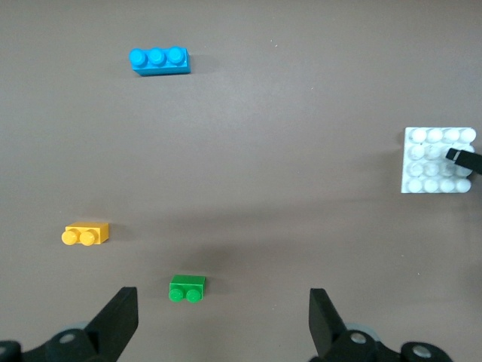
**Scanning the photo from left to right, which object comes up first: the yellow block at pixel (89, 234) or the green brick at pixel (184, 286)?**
the yellow block

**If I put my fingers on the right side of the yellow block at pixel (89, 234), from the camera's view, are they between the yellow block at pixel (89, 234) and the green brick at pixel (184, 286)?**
yes

